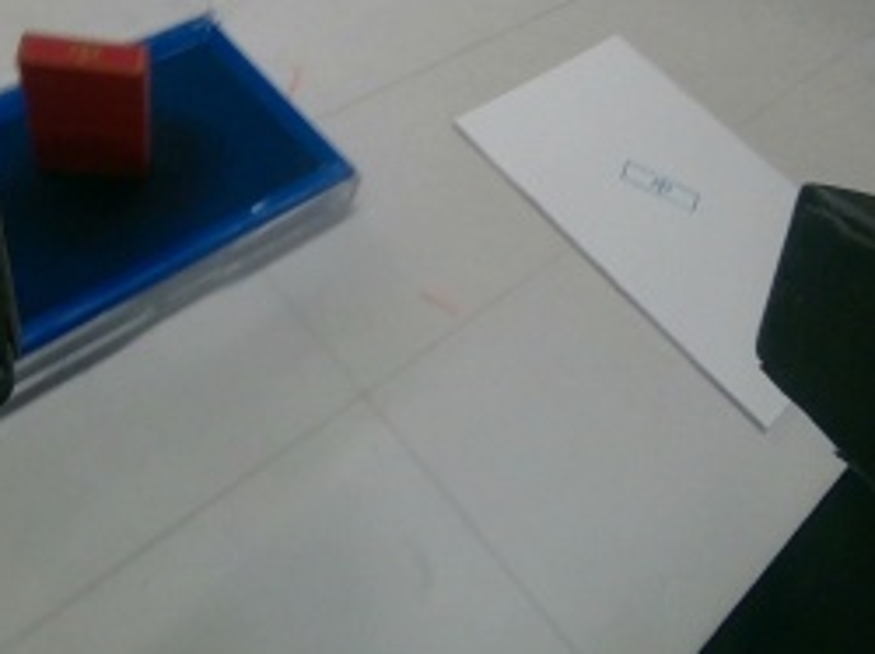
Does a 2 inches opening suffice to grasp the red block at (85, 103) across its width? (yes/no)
Yes.
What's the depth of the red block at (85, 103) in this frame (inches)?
Around 8 inches.
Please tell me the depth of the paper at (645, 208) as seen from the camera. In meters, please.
Around 0.28 meters.
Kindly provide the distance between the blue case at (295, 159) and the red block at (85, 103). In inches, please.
Around 3 inches.
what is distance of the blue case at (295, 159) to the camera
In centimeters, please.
Around 25 centimeters.
